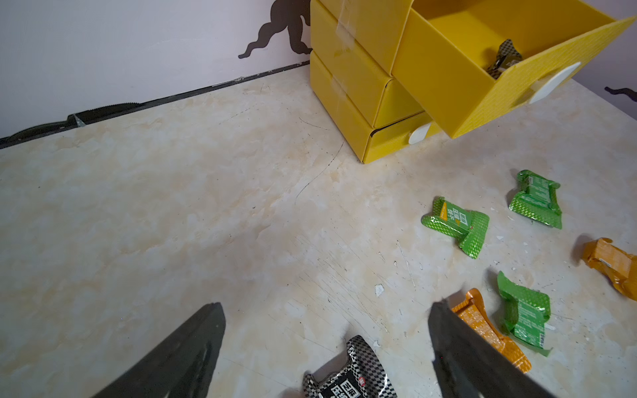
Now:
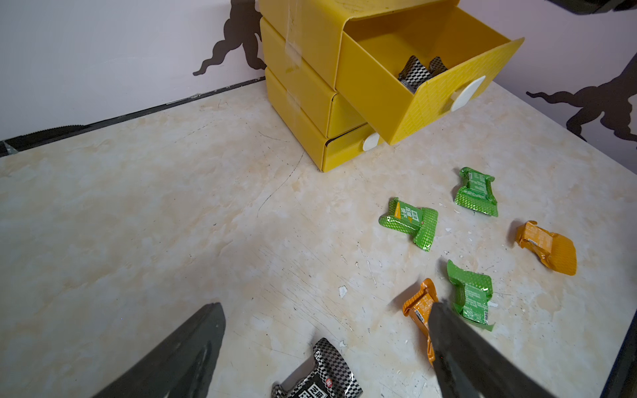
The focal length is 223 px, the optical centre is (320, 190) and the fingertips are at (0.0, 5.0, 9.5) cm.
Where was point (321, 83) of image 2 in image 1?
[375, 67]
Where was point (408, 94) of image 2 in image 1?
[489, 80]
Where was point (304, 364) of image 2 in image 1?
[336, 358]
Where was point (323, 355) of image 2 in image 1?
[357, 352]
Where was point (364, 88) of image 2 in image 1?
[429, 73]
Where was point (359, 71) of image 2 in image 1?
[424, 54]
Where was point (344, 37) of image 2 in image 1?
[411, 15]
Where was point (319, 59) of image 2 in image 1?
[375, 41]
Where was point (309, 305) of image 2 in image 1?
[343, 299]
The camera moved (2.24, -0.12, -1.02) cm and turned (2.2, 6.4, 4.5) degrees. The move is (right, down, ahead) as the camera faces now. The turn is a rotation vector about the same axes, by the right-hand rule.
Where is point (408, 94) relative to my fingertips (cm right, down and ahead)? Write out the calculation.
Same point in image 1: (489, 80)
Lens distortion: small
Without the rotation = (489, 80) rotated by (-2.2, -6.4, -4.5) degrees = (442, 87)
Parallax in x = 442 - 408 = 34 px
Pixels from centre = 442 - 320 = 122 px
Depth = (focal length * move right - pixels from centre * move ahead) / parallax = (223 * 2.24 - 122 * (-1.02)) / 34 = (499.52 - (-124.44)) / 34 = 623.96 / 34 = 18.4 cm
Right of the camera ~ 7.2 cm
Down from the camera ~ -7.4 cm
From the fingertips = (right, down, depth) - fingertips = (7.2, -7.4, 18.4) - (0.0, 5.0, 9.5) = (7.2, -12.4, 8.9) cm
Between the fingers? no
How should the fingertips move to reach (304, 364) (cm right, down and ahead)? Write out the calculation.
Same point in image 1: (336, 358)
Lens distortion: small
Without the rotation = (336, 358) rotated by (-2.2, -6.4, -4.5) degrees = (325, 370)
Parallax in x = 325 - 304 = 21 px
Pixels from centre = 325 - 320 = 5 px
Depth = (focal length * move right - pixels from centre * move ahead) / parallax = (223 * 2.24 - 5 * (-1.02)) / 21 = (499.52 - (-5.1)) / 21 = 504.62 / 21 = 24.0 cm
Right of the camera ~ -1.8 cm
Down from the camera ~ 17.6 cm
From the fingertips = (right, down, depth) - fingertips = (-1.8, 17.6, 24.0) - (0.0, 5.0, 9.5) = (-1.8, 12.6, 14.5) cm
Between the fingers? no
